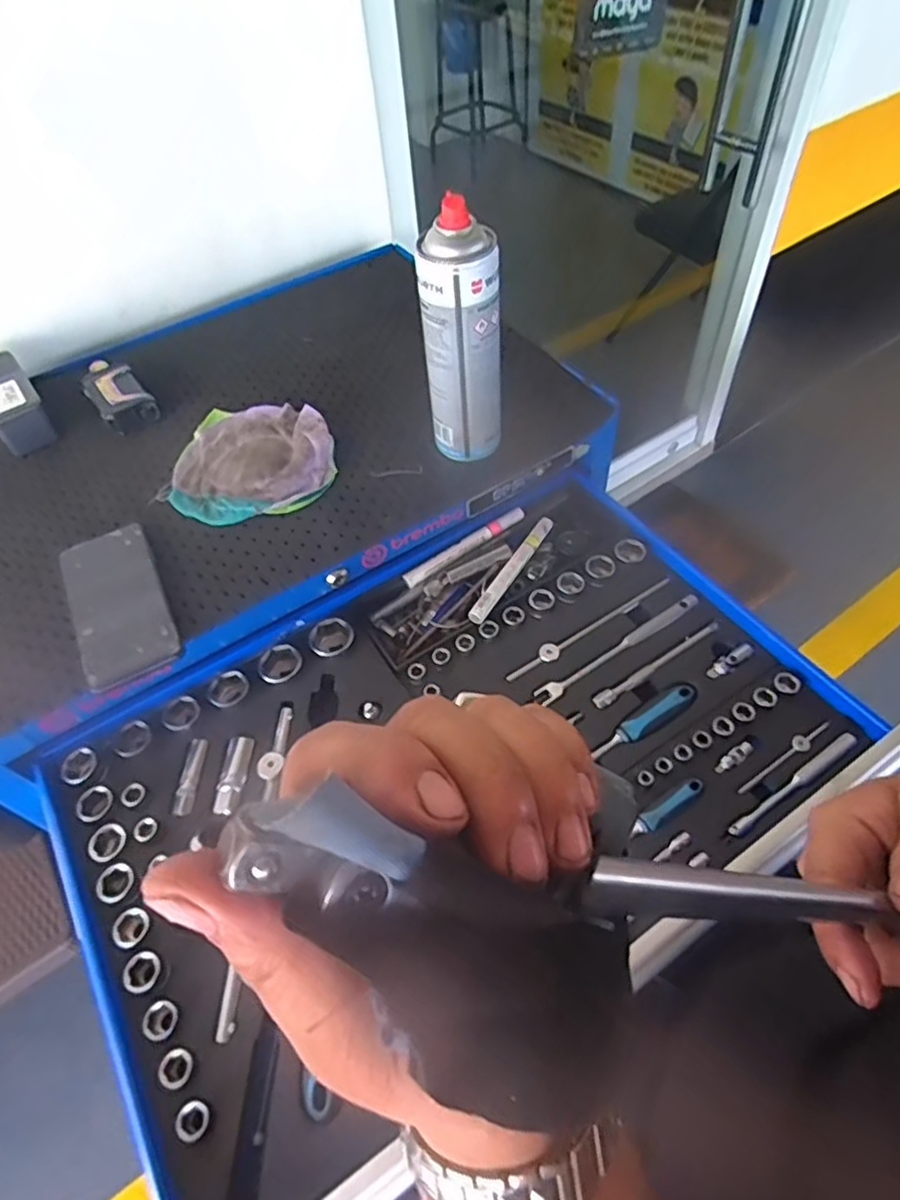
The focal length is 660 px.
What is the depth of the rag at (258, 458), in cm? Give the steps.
Edges: (159, 494), (334, 482)
True span across the line of sight ≈ 17.4 cm
Span in the image = √((334 - 159)² + (494 - 482)²) = 175 px
Distance = focal length · true span / span in the image = 660 · 17.4 / 175 = 65.6 cm
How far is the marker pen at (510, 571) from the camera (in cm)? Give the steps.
Edges: (549, 518), (471, 622)
True span across the line of sight ≈ 12.9 cm
Span in the image = √((549 - 471)² + (622 - 518)²) = 130 px
Distance = focal length · true span / span in the image = 660 · 12.9 / 130 = 65.5 cm
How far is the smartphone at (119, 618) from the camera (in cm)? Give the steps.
Edges: (92, 539), (137, 678)
True span across the line of sight ≈ 12.5 cm
Span in the image = √((137 - 92)² + (678 - 539)²) = 146 px
Distance = focal length · true span / span in the image = 660 · 12.5 / 146 = 56.5 cm
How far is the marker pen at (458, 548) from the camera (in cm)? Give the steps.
Edges: (405, 583), (523, 511)
True span across the line of sight ≈ 14.1 cm
Span in the image = √((523 - 405)² + (583 - 511)²) = 138 px
Distance = focal length · true span / span in the image = 660 · 14.1 / 138 = 67.4 cm
